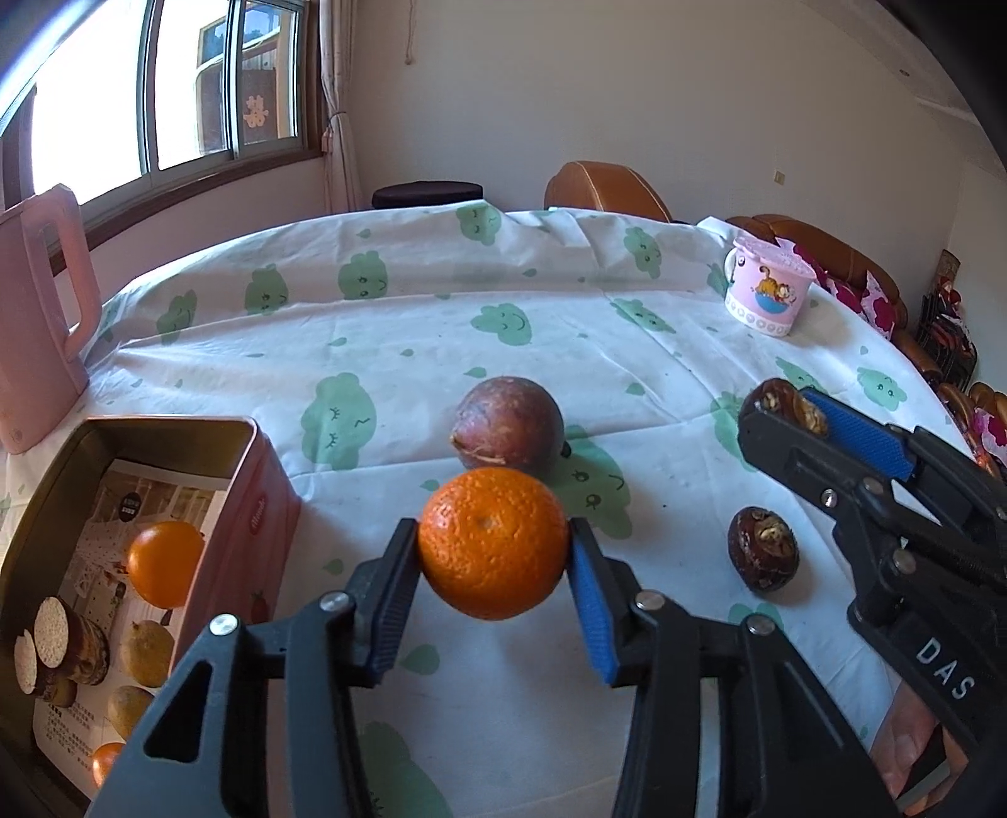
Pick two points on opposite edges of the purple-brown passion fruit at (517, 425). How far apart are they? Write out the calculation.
Physical size ≈ 4.4 cm
Edges: (455, 417), (564, 432)
Size in pixels = sqrt((564 - 455)^2 + (432 - 417)^2) = 110 px
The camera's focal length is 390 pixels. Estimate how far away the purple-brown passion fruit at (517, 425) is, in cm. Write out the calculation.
Depth = focal length * physical size / size in pixels = 390 * 4.4 / 110 = 15.6 cm
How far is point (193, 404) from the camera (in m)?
0.200
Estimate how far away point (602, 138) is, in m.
1.750
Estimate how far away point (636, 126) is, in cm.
165.9
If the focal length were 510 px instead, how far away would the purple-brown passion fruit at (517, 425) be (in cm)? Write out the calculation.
Depth = focal length * physical size / size in pixels = 510 * 4.4 / 110 = 20.4 cm
